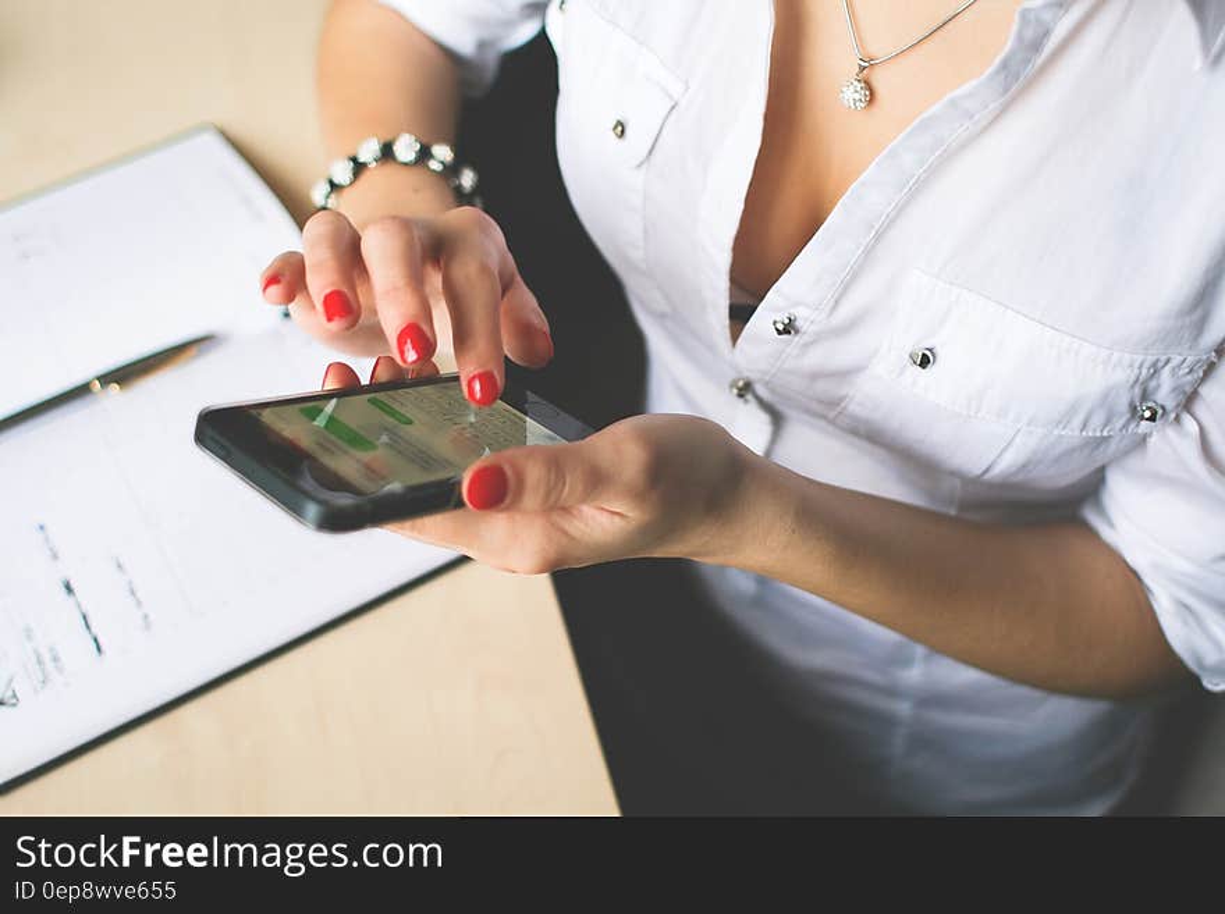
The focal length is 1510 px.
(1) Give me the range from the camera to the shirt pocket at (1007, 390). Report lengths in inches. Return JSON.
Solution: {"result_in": 19.9}
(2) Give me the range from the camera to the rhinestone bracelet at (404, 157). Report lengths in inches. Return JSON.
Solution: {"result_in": 23.6}
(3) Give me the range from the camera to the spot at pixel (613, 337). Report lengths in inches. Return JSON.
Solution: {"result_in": 29.5}
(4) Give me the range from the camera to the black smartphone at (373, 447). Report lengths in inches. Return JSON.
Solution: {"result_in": 17.0}
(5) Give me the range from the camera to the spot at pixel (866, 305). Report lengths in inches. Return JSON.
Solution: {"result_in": 20.1}
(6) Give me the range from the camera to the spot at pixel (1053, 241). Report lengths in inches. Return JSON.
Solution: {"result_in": 18.8}
